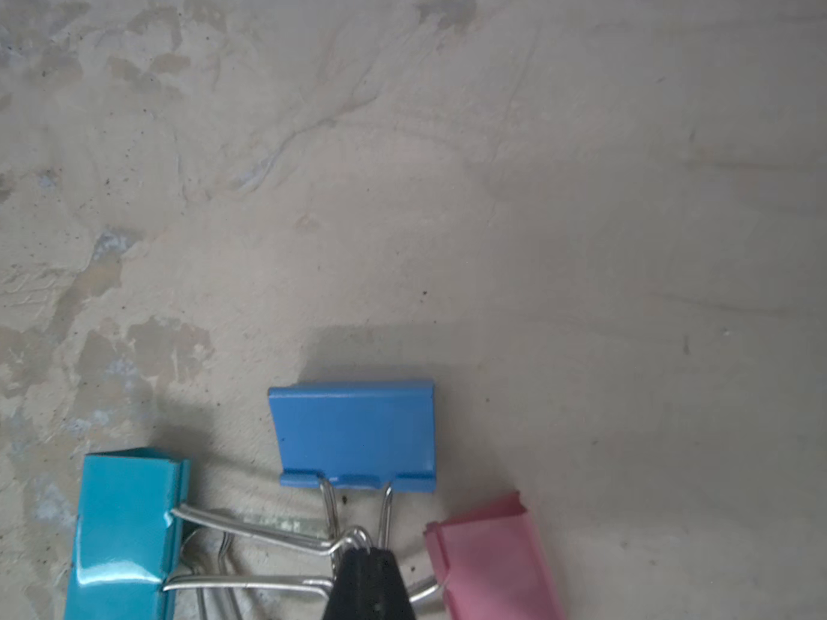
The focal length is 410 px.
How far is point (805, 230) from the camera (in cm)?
12.6
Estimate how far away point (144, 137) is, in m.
0.176
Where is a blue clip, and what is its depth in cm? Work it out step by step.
Pixel: (356, 431)
Endpoints: (278, 440), (434, 436)
Size in pixels = sqrt((434 - 278)^2 + (440 - 436)^2) = 156 px
Physical size ≈ 5.0 cm
Distance from the camera = focal length * physical size / size in pixels = 410 * 5.0 / 156 = 13.1 cm
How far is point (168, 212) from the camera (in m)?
0.169
